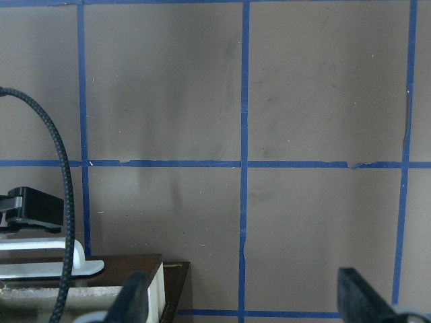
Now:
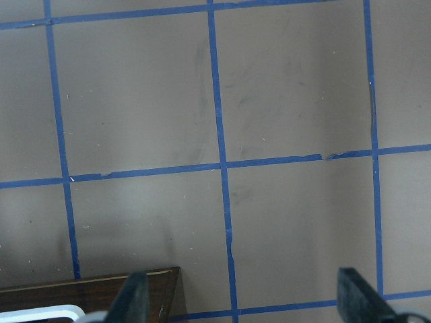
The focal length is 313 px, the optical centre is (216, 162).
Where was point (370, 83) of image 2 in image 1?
[408, 91]
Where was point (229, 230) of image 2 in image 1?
[243, 230]
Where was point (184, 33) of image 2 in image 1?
[216, 23]
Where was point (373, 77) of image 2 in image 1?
[412, 86]
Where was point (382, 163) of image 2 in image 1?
[411, 177]
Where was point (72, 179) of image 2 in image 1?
[91, 163]
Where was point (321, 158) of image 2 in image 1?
[347, 166]
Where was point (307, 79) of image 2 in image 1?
[341, 81]
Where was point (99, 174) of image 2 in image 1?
[118, 161]
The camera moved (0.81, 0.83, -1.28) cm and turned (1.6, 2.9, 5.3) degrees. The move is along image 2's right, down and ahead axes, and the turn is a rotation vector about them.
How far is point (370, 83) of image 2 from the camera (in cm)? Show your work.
Same point in image 1: (408, 91)
Lens distortion: small
Corrected for the turn = (408, 91) rotated by (-1.6, -2.9, -5.3) degrees = (379, 86)
Disparity in x = 379 - 370 = 9 px, too small to triangulate
Estimated depth ~ 48.1 cm
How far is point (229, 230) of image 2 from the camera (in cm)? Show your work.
Same point in image 1: (243, 230)
Lens distortion: small
Corrected for the turn = (243, 230) rotated by (-1.6, -2.9, -5.3) degrees = (234, 237)
Disparity in y = 237 - 230 = 7 px, too small to triangulate
Estimated depth ~ 49.5 cm
